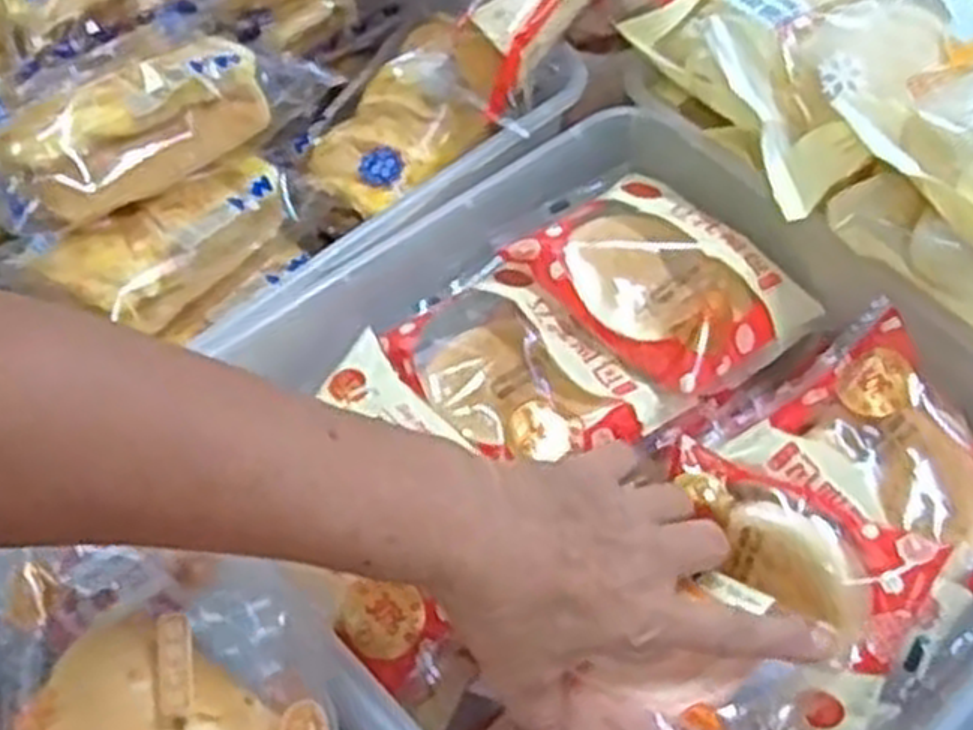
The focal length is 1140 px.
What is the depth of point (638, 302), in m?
0.464
